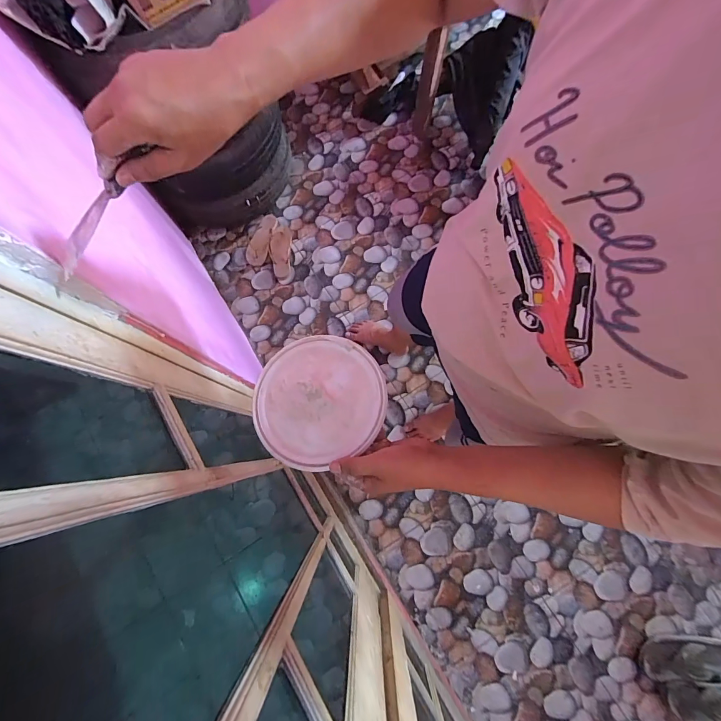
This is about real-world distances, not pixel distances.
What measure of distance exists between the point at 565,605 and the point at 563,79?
1.582 meters

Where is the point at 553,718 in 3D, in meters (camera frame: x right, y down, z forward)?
(0.652, 1.220, 1.269)

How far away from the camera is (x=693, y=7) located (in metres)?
0.183

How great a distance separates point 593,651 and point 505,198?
165.4 cm

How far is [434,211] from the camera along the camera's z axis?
1554mm

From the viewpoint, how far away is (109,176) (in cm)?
31.6

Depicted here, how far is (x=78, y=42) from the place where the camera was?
0.827 meters

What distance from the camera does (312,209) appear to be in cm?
155.8

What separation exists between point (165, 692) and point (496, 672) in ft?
3.554

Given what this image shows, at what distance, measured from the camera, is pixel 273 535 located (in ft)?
4.152

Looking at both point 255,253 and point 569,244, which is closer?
point 569,244

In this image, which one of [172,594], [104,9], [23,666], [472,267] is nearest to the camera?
[472,267]

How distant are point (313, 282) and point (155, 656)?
1430 millimetres

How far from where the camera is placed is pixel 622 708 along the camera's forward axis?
1.307 metres

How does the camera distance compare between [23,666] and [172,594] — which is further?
[172,594]

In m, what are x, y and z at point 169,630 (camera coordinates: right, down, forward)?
(-0.671, 0.945, 1.213)

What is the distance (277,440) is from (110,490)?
0.205 m

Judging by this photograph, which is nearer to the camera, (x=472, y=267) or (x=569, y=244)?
(x=569, y=244)

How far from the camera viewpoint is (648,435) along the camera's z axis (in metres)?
0.279

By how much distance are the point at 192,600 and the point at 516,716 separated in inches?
47.03

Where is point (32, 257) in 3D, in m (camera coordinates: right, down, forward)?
(-0.329, -0.103, 0.338)

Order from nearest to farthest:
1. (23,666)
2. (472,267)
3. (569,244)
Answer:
(569,244)
(472,267)
(23,666)

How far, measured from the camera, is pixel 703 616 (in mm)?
1356
